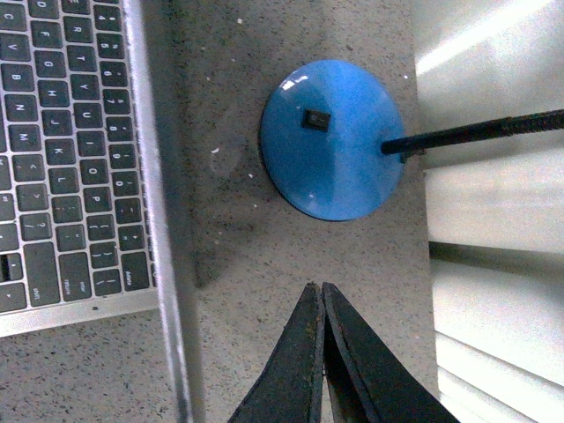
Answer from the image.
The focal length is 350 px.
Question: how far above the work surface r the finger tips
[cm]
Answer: I'd estimate 18.7 cm.

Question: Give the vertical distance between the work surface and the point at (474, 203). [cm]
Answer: It's 6.1 cm up.

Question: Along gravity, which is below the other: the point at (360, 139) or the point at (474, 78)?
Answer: The point at (360, 139) is lower.

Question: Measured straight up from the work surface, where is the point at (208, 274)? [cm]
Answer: It's 0.0 cm up.

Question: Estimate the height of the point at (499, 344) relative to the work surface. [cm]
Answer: It's 7.8 cm up.

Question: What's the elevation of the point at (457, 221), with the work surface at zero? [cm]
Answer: Its height is 3.7 cm.

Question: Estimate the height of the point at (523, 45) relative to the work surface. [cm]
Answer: Its height is 10.9 cm.

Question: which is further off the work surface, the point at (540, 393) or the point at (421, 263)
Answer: The point at (540, 393) is higher.

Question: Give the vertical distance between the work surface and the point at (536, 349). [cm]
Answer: It's 11.0 cm up.

